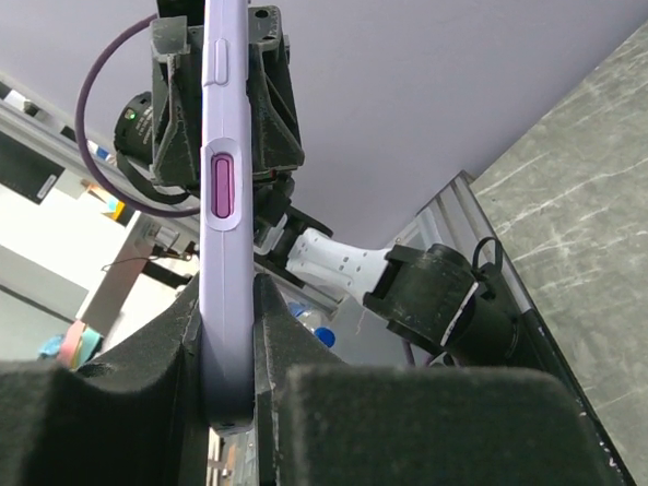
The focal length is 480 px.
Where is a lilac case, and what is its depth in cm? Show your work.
Location: (225, 248)
Edges: (201, 196), (251, 196)
Apparent span = 251 - 201 = 50 px
Real span ≈ 1.2 cm
Depth = focal length · real span / apparent span = 480 · 1.2 / 50 = 11.5 cm
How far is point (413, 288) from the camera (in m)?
0.402
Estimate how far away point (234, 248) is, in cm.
10.8
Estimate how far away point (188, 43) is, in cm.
24.8
